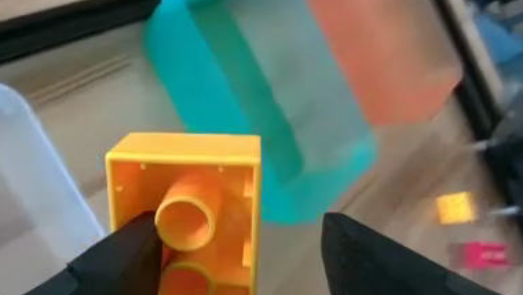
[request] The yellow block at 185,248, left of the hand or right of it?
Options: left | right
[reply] left
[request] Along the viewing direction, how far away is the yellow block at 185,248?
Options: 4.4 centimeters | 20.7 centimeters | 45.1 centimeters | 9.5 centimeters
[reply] 9.5 centimeters
